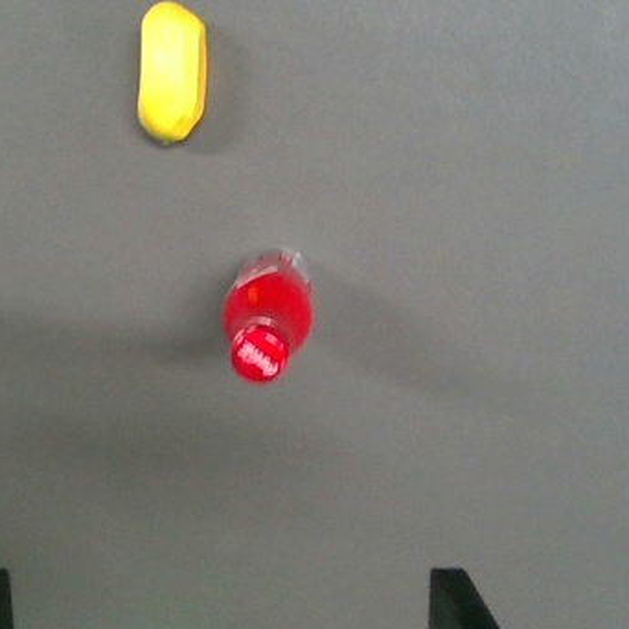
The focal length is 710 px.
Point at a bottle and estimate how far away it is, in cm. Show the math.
Location: (267, 306)
Opposite edges: (223, 316), (311, 316)
Size in pixels = 311 - 223 = 88 px
Physical size ≈ 5.0 cm
Depth = focal length × physical size / size in pixels = 710 × 5.0 / 88 = 40.3 cm
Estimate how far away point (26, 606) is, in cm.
59.1
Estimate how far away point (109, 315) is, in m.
0.52
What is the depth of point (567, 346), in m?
0.51
